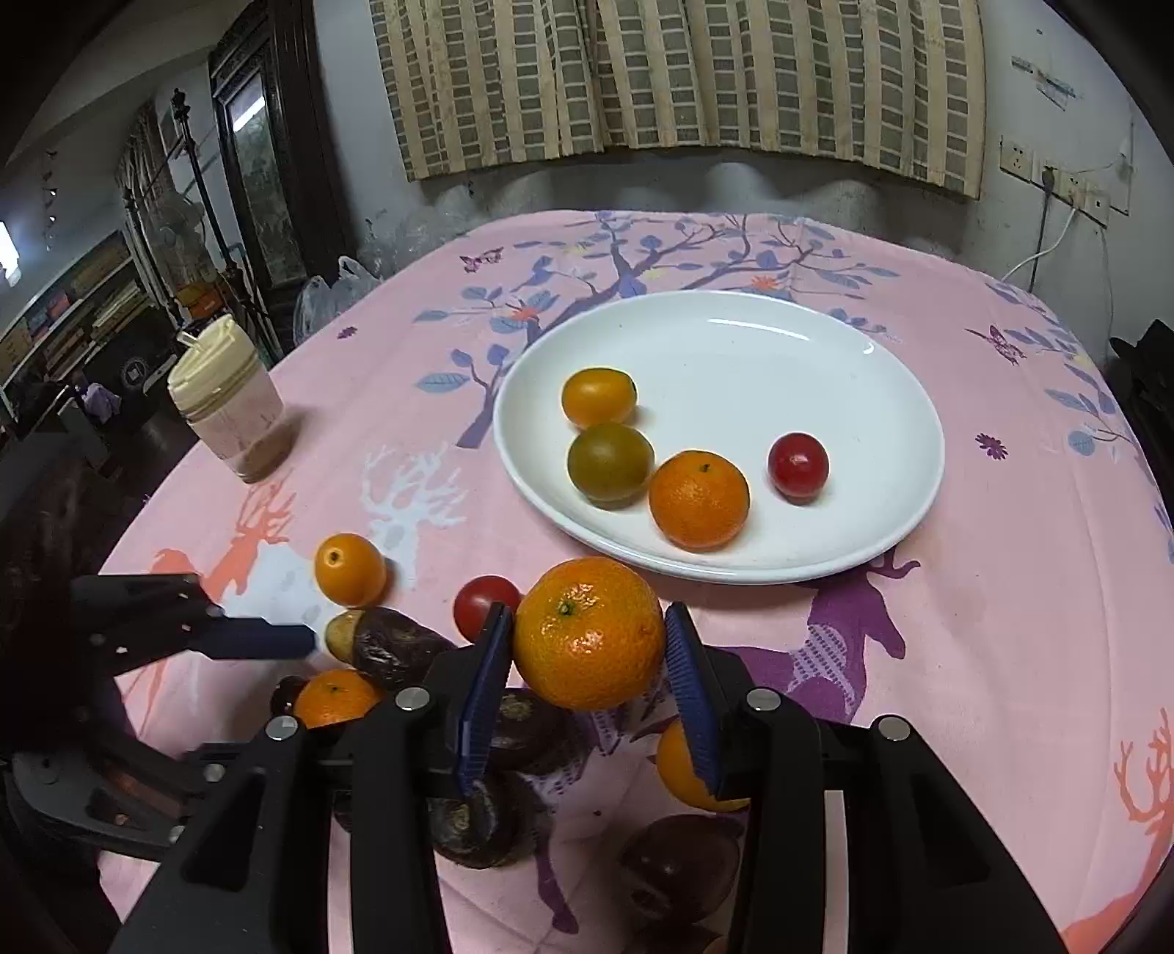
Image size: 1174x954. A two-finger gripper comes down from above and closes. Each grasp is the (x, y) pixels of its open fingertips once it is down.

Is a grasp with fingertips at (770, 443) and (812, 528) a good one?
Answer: Yes

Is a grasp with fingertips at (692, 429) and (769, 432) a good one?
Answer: No

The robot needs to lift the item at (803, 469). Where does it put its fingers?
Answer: [[744, 466], [842, 497]]

